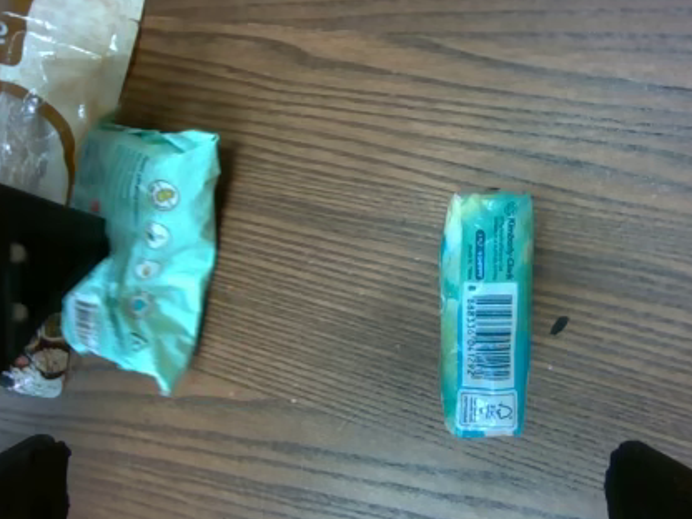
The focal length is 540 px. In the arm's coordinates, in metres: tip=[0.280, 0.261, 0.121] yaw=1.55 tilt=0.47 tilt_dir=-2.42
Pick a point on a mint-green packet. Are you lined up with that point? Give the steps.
Mint-green packet: pixel (489, 230)
Where the gripper would land: (433, 358)
Error right in the image ≈ 0.016 m
Error up in the image ≈ 0.040 m
Image right, in the arm's axes = (cos(yaw), sin(yaw)) = (cos(1.55), sin(1.55)) = (0.021, 1.000)
Image up, in the arm's axes = (-sin(yaw), cos(yaw)) = (-1.000, 0.021)
Move = error right · image right + error up · image up = 0.016 · (0.021, 1.000) + 0.040 · (-1.000, 0.021) = (-0.040, 0.017) m
Goal = tip + move = (0.280, 0.261) + (-0.040, 0.017) = (0.240, 0.278) m
Distance to move = √((-0.040)² + 0.017²) = 0.043 m
Lined up (within 0.02 m)? 0.043 ≥ 0.02, so no
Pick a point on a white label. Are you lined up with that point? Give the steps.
White label: pixel (489, 298)
Where the gripper would land: (433, 358)
Error right in the image ≈ 0.017 m
Error up in the image ≈ 0.020 m
Image right, in the arm's axes = (cos(yaw), sin(yaw)) = (cos(1.55), sin(1.55)) = (0.021, 1.000)
Image up, in the arm's axes = (-sin(yaw), cos(yaw)) = (-1.000, 0.021)
Move = error right · image right + error up · image up = 0.017 · (0.021, 1.000) + 0.020 · (-1.000, 0.021) = (-0.020, 0.017) m
Goal = tip + move = (0.280, 0.261) + (-0.020, 0.017) = (0.260, 0.278) m
Distance to move = √((-0.020)² + 0.017²) = 0.026 m
Lined up (within 0.02 m)? 0.026 ≥ 0.02, so no
